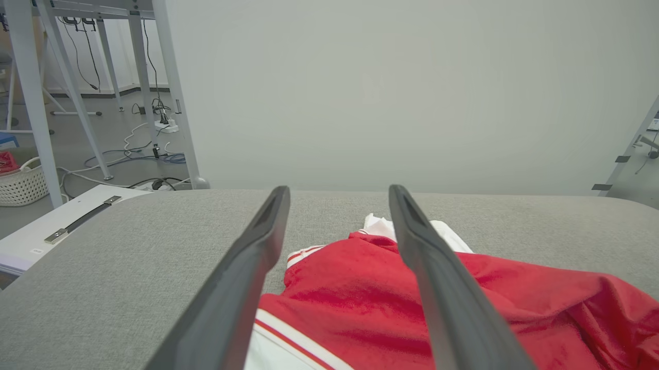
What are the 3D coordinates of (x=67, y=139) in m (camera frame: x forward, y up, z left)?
(1.516, 0.234, 1.657)

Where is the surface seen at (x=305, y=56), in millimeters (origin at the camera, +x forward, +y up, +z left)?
(543, 262, 51)

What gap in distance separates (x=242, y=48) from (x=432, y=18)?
0.401 metres

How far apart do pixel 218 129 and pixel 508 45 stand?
27.42 inches

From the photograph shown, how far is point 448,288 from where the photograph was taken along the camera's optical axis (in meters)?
0.063

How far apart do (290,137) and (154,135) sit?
3.983ft

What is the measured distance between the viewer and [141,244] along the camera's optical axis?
31.0cm

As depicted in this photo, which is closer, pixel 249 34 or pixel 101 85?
pixel 249 34

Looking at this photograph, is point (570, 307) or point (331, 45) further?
point (331, 45)

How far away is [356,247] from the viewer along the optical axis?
243mm

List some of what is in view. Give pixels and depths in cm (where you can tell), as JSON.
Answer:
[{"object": "white basket", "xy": [23, 185]}, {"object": "garment", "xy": [354, 293], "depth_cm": 21.5}]

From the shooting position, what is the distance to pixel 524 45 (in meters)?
0.528

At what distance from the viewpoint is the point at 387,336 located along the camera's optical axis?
19.5 centimetres

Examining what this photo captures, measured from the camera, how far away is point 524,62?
1.787 feet

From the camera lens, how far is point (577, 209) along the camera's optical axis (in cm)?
44.1

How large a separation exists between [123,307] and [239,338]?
263 mm

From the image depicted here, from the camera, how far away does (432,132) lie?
0.626 meters

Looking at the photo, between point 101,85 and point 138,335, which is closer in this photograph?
point 138,335
